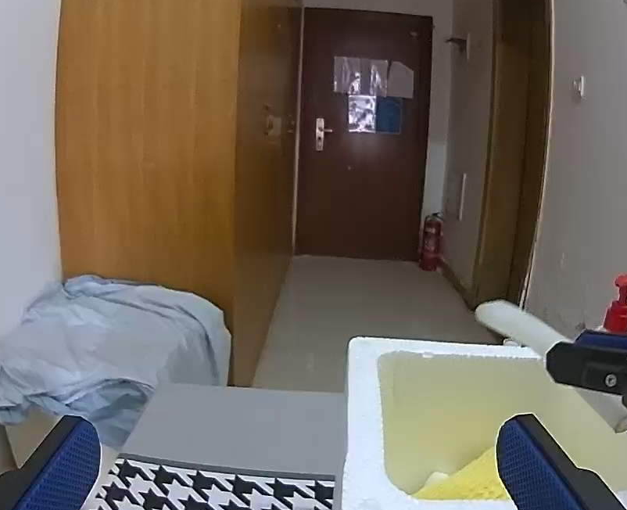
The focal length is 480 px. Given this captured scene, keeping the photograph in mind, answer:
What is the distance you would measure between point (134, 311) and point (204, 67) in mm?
720

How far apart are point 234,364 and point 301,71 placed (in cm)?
281.4

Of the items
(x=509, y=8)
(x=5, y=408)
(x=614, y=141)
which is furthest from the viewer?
(x=509, y=8)

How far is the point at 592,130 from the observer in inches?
61.87

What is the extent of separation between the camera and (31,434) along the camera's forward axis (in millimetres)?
988

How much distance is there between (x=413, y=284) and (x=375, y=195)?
861mm

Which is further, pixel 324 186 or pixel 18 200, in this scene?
pixel 324 186

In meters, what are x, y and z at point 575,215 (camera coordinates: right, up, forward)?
(1.048, 0.167, 1.725)

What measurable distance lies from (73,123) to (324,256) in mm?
2801

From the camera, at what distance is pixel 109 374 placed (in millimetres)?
1003

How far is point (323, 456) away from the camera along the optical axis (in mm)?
436

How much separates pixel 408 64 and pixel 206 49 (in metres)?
2.75

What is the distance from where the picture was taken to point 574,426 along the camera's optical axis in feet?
0.90

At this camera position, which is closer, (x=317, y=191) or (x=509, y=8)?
(x=509, y=8)

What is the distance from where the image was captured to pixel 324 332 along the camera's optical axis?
2533 mm

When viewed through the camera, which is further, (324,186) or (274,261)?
(324,186)

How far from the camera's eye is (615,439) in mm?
225

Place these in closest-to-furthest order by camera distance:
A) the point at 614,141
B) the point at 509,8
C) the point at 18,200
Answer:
the point at 18,200 < the point at 614,141 < the point at 509,8

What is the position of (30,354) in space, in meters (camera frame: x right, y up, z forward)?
(-0.702, -0.242, 1.031)

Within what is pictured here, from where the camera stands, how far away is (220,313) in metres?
1.40

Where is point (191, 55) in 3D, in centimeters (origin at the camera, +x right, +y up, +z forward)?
(-34.5, 57.6, 126.7)

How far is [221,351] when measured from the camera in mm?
1376

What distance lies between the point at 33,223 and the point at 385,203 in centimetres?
302.0
